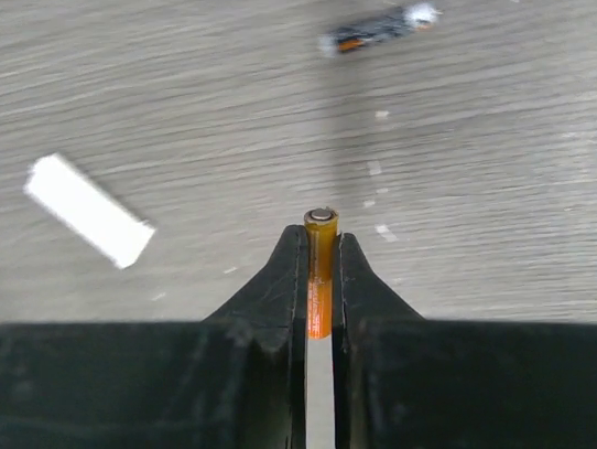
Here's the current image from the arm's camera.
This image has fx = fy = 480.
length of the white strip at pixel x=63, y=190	2.7 inches
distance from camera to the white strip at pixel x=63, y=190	9.2 inches
